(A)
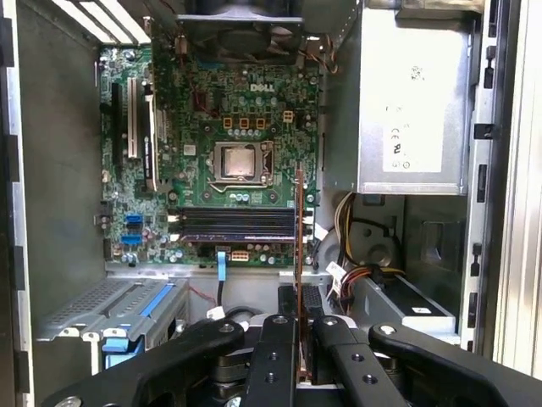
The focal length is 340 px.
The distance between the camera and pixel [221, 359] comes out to 4 in.
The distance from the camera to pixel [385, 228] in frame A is 16 in.
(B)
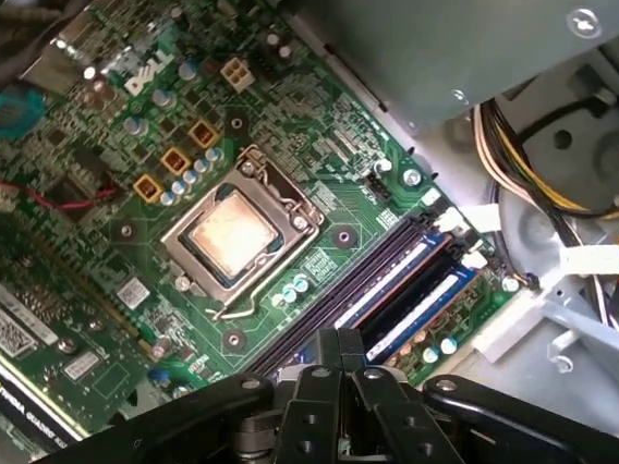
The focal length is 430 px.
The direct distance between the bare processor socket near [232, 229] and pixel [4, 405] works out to 4 in.
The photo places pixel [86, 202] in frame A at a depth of 14 in.
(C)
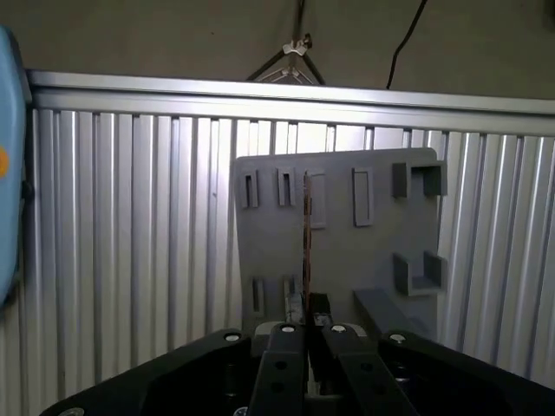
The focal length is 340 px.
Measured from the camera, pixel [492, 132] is 14 in away.
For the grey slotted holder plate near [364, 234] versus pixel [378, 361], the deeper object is the grey slotted holder plate near [364, 234].
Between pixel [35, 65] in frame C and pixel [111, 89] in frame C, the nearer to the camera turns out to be pixel [111, 89] in frame C.
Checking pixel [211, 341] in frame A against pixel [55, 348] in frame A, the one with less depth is pixel [211, 341] in frame A.
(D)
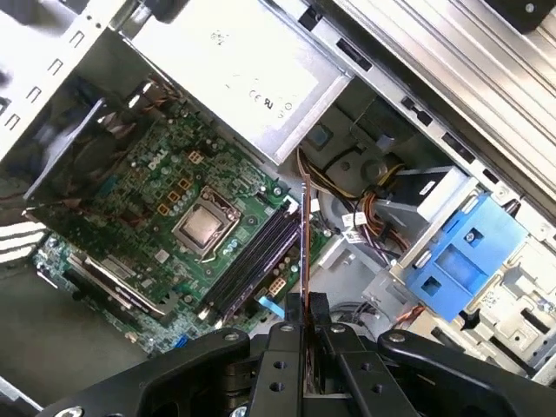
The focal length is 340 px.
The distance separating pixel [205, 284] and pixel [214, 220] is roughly 3 in.
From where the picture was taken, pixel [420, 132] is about 10 in away.
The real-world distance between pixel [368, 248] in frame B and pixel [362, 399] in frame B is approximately 4 in.
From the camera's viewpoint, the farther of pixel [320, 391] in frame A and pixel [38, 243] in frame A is pixel [38, 243] in frame A.
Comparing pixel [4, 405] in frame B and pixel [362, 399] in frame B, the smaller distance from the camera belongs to pixel [362, 399] in frame B.
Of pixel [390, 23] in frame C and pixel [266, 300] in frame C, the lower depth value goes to pixel [266, 300] in frame C.
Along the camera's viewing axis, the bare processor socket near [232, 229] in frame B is 8 in out.
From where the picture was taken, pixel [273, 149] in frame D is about 9 in away.
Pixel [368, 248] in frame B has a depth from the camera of 8 in.
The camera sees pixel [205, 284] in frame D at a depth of 15 in.
